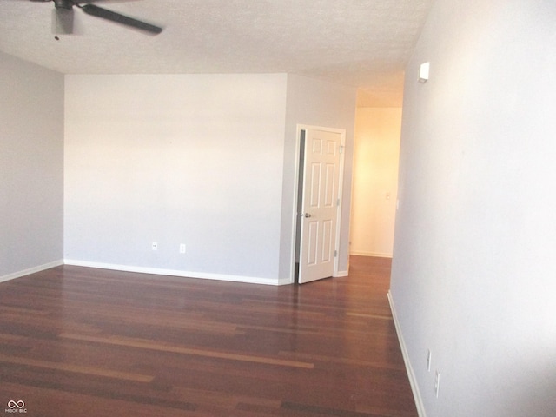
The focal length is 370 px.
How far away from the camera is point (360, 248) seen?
7.22m

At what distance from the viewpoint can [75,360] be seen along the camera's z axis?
2787mm

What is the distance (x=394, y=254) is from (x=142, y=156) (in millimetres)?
3638

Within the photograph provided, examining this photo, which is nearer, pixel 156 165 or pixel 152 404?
pixel 152 404

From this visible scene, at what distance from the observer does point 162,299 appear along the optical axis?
13.9 feet

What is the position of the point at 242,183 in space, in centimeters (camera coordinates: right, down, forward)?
(-47, -33, 496)

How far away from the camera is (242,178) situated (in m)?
4.96

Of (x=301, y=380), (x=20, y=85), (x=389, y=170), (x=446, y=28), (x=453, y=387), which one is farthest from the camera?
(x=389, y=170)

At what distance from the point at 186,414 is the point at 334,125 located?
159 inches

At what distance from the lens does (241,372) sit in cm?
272

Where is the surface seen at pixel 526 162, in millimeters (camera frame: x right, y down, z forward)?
(697, -128, 1033)

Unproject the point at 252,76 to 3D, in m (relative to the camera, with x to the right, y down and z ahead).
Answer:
(-0.34, -1.73, 4.84)

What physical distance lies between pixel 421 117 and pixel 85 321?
3521 mm

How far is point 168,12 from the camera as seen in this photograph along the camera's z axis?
3035 mm

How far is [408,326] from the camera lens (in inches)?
115

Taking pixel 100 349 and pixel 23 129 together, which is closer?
pixel 100 349

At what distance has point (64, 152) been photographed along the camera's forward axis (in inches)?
214

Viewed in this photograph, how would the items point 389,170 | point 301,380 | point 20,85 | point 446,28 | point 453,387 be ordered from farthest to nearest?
point 389,170, point 20,85, point 301,380, point 446,28, point 453,387

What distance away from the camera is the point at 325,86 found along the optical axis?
5.02m

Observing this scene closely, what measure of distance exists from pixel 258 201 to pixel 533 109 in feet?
13.3

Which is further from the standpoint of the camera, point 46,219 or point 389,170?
point 389,170

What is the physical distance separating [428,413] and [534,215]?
158 centimetres

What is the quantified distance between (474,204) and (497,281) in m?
0.38
